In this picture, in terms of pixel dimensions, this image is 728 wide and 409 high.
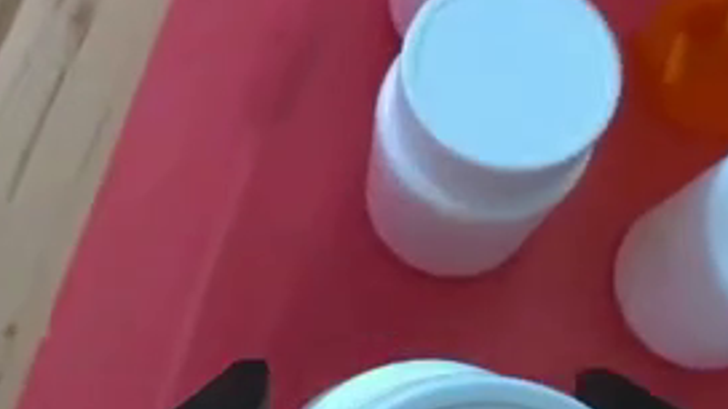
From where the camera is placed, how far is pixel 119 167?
0.684ft

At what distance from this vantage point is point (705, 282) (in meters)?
0.163

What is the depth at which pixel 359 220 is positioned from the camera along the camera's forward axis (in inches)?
8.22

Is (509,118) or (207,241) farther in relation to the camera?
(207,241)

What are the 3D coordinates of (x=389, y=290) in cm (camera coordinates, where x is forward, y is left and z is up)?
(20.4, -0.6, -2.0)

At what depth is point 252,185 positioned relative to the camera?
20.9cm

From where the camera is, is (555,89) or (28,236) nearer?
(555,89)

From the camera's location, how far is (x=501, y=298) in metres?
0.205

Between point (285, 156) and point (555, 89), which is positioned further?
point (285, 156)

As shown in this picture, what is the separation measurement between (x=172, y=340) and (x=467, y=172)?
0.090 metres

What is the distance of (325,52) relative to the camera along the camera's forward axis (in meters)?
0.220

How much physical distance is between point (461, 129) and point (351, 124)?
79 mm

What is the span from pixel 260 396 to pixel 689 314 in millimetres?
112

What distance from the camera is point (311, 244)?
0.206 m

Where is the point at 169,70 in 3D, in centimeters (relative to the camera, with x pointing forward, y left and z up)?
(21.7, 4.8, 3.3)

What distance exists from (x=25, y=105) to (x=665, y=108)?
15.7cm

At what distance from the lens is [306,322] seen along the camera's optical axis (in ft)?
0.659
